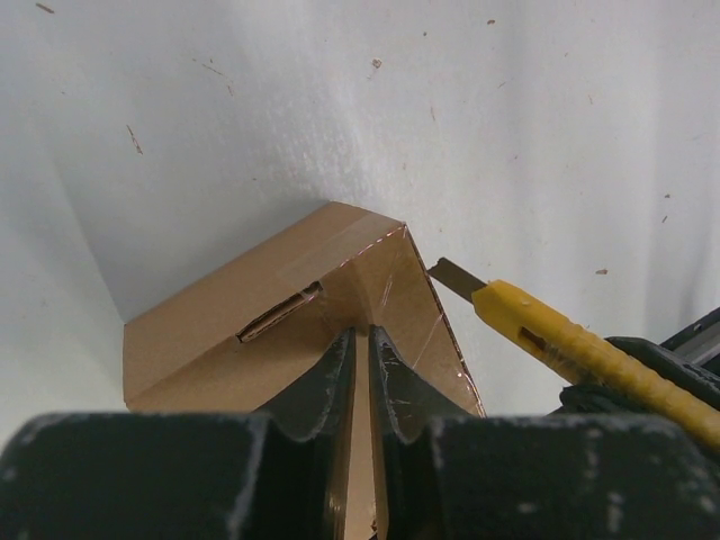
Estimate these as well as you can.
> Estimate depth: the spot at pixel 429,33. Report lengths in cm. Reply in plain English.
The z-distance from the camera to the spot at pixel 429,33 is 20.2 centimeters.
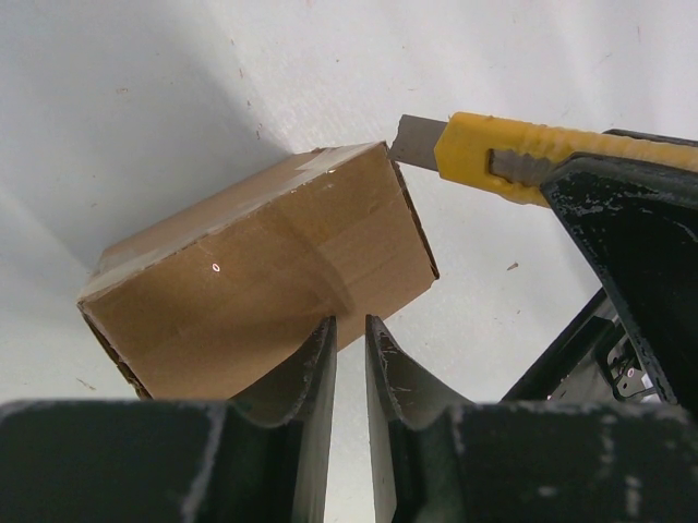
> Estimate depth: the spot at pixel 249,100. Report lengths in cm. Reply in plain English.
The z-distance from the camera to the spot at pixel 249,100 is 22.2 centimeters.
